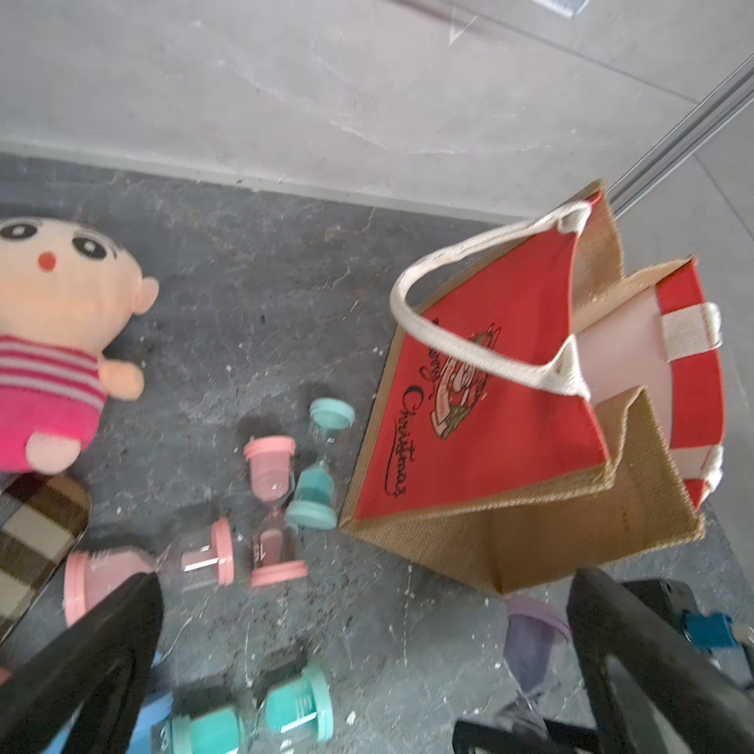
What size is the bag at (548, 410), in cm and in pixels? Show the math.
Physical size ≈ 33.7 cm
Opposite edges: (507, 592), (600, 187)
Apparent size = √((600 − 507)² + (592 − 187)²) = 416 px
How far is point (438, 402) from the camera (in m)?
0.364
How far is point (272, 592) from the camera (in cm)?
34.2
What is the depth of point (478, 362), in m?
0.257
